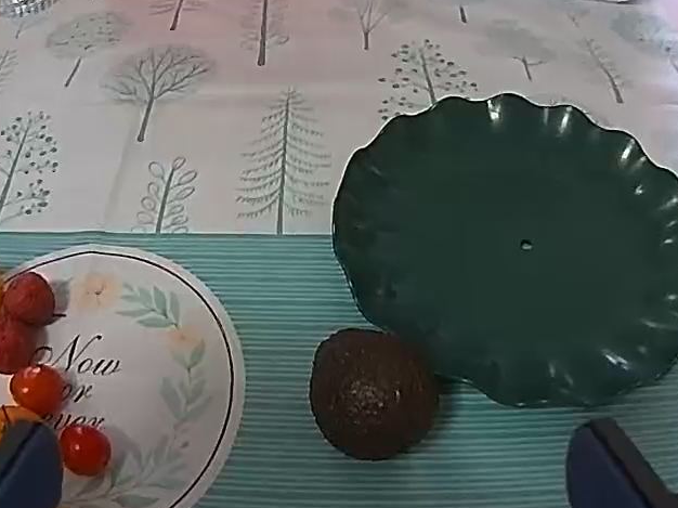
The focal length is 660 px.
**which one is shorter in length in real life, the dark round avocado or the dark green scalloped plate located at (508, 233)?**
dark round avocado

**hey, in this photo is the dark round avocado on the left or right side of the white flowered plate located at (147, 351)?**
right

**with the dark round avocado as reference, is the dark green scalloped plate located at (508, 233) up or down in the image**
up

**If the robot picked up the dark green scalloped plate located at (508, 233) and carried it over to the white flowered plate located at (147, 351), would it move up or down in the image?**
down

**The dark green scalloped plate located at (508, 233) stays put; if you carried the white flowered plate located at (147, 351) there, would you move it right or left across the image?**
right

